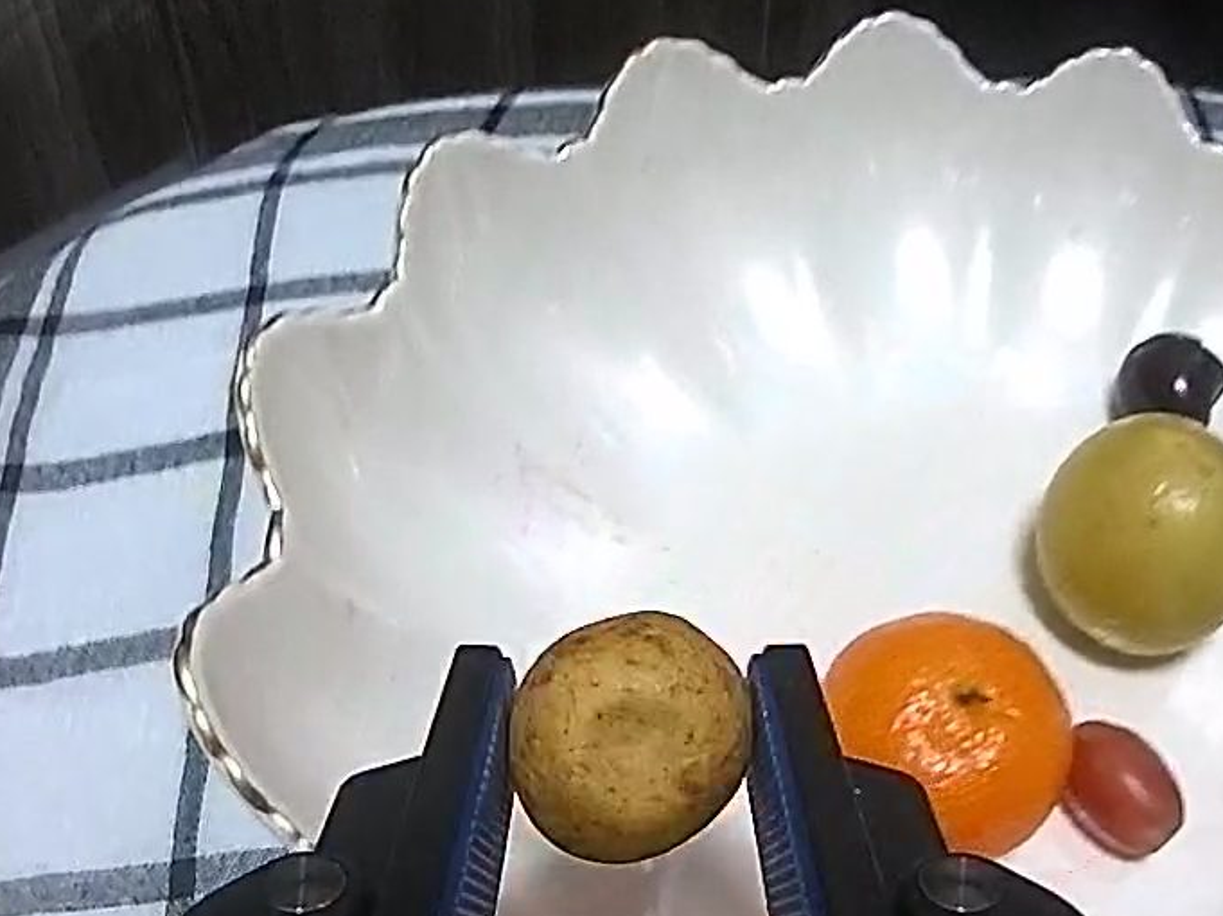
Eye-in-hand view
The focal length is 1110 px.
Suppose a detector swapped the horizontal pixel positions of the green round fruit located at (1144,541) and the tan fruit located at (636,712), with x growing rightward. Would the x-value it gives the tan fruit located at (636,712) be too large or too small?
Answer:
Too large
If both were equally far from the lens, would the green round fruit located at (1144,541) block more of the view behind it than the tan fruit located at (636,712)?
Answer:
Yes
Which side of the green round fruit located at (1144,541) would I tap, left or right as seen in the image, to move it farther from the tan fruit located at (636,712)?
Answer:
Left
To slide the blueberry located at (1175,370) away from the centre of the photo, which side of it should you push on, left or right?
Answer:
Left
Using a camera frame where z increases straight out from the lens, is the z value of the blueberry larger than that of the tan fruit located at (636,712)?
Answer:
Yes
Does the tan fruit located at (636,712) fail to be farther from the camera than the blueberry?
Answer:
Yes
